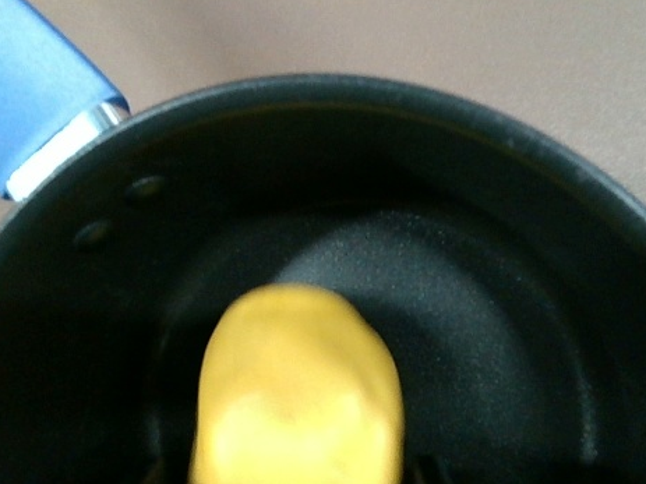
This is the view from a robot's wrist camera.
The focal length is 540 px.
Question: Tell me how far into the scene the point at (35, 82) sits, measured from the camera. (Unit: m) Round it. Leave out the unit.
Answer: 0.11

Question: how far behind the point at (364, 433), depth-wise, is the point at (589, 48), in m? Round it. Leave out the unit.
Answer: 0.04

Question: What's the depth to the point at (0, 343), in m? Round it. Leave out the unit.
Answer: 0.12

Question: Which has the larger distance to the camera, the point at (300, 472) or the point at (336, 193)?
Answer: point at (336, 193)

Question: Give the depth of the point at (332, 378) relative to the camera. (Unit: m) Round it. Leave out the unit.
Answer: 0.13

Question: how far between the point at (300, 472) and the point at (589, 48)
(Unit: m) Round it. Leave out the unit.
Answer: 0.15

